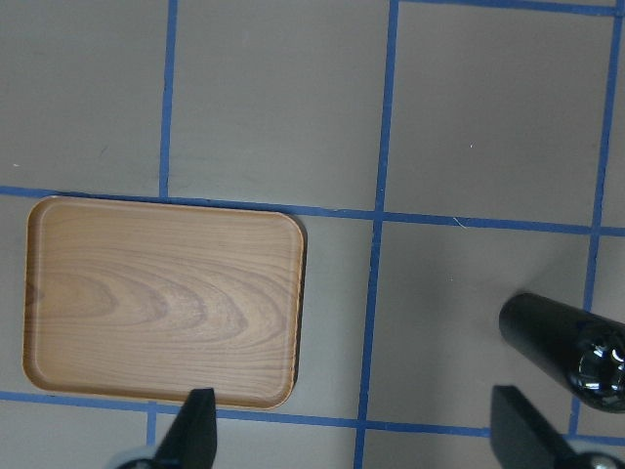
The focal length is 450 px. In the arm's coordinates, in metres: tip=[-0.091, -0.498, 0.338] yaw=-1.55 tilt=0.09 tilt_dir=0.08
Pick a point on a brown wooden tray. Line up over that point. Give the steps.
Brown wooden tray: pixel (157, 300)
Spot straight below the gripper: (330, 280)
Error right in the image ≈ -0.198 m
Error up in the image ≈ -0.018 m
Image right, in the arm's axes = (cos(yaw), sin(yaw)) = (cos(-1.55), sin(-1.55)) = (0.021, -1.000)
Image up, in the arm's axes = (-sin(yaw), cos(yaw)) = (1.000, 0.021)
Move = error right × image right + error up × image up = -0.198 × (0.021, -1.000) + (-0.018) × (1.000, 0.021) = (-0.022, 0.198) m
New position = tip + move = (-0.091, -0.498) + (-0.022, 0.198) = (-0.113, -0.300) m
Distance to move = √((-0.022)² + 0.198²) = 0.199 m
Lined up before moving (within 0.02 m)? 0.199 ≥ 0.02, so no
